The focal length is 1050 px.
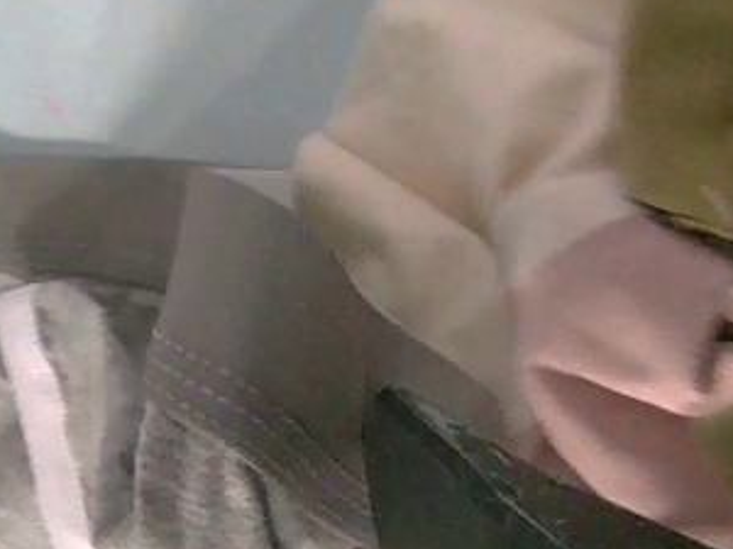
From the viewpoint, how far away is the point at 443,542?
0.393 feet

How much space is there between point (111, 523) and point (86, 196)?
79mm

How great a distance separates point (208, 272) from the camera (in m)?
0.193

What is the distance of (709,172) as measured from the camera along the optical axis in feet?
0.503

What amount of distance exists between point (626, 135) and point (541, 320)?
0.028 metres

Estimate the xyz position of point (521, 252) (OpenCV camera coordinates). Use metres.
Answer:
(0.021, -0.003, 0.163)

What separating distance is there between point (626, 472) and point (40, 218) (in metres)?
0.151

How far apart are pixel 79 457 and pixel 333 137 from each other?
0.099 meters

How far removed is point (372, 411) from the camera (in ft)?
0.512

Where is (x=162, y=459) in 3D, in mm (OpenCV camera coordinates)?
(-45, 41, 227)

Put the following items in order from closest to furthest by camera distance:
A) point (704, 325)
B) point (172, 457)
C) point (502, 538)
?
point (502, 538) < point (704, 325) < point (172, 457)

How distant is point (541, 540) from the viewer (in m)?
0.096

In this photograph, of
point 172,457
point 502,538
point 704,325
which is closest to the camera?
point 502,538

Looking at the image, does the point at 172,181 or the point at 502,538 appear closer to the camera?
the point at 502,538

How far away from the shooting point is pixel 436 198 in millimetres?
193

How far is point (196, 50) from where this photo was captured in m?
0.216

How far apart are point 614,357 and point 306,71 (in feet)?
0.288

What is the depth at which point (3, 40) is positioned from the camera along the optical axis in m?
0.234

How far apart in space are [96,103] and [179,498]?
0.091 metres

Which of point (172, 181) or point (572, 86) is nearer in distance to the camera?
point (572, 86)

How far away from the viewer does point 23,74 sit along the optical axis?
0.776 feet

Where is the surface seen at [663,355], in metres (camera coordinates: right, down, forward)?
(0.037, 0.010, 0.148)

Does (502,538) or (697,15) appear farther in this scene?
(697,15)
